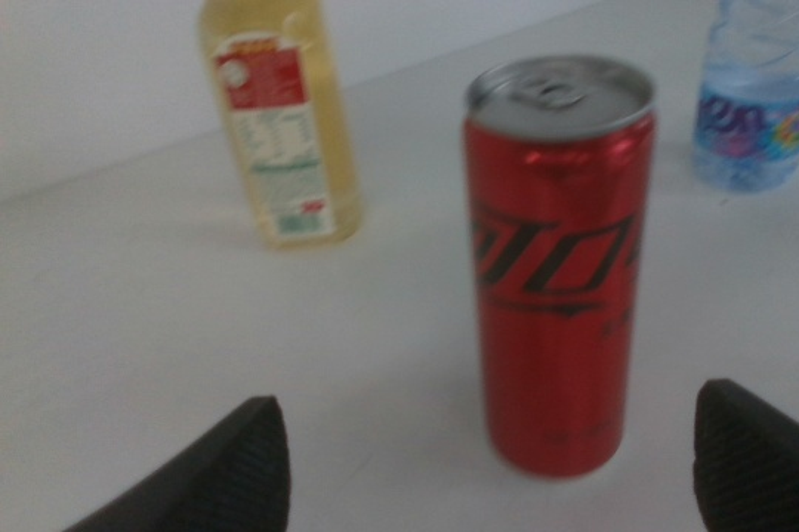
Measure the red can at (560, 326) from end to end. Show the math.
Physical size ≈ 15.1 cm
Edges: (560, 56), (560, 475)
Apparent size = 475 - 56 = 419 px
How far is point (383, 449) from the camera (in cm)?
27.7
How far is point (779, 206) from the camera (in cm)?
39.2
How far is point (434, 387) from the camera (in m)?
0.303
